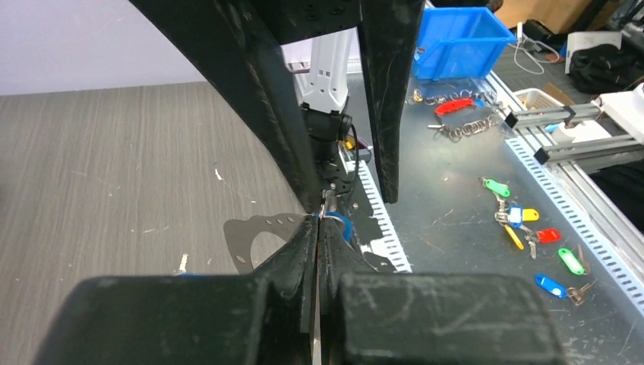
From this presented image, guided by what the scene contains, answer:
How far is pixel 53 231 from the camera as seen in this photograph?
19.92 inches

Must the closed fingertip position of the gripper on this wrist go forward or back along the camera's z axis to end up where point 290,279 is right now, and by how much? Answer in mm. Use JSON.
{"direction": "back", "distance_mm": 72}

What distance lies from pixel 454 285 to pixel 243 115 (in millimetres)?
91

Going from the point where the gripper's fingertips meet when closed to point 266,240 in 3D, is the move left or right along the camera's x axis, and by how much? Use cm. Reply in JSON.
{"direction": "left", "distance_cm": 8.7}

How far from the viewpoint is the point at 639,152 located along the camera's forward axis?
0.794 m

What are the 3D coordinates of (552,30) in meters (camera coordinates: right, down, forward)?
(1.976, -1.316, 2.778)

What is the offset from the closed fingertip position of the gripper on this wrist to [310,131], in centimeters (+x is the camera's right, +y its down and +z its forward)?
(-1.5, -10.4, 39.1)

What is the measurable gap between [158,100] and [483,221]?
702mm

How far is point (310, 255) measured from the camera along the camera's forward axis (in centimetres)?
9.8

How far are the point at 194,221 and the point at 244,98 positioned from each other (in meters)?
0.481

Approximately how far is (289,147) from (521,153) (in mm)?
739

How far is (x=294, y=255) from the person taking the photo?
97 mm

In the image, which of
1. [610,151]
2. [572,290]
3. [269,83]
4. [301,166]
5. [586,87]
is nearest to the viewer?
[269,83]

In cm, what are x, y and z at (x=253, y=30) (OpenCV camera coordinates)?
(-2.1, -4.7, 9.9)

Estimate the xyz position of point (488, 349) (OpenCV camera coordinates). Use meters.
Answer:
(0.015, 0.015, 0.030)

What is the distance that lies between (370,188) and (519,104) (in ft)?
1.589

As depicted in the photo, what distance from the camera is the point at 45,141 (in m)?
0.611

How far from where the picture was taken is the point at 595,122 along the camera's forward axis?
794 millimetres

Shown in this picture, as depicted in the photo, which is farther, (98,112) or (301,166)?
(98,112)

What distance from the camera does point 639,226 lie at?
76.9cm

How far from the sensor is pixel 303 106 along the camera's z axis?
1.742 ft

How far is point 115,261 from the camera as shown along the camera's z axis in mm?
486

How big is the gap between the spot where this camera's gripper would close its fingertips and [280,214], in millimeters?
421

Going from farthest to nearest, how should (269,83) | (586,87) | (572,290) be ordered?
(586,87) → (572,290) → (269,83)

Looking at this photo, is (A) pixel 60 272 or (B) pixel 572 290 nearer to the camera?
(A) pixel 60 272

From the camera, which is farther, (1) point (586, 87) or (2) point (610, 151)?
(1) point (586, 87)

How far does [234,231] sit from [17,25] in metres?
0.568
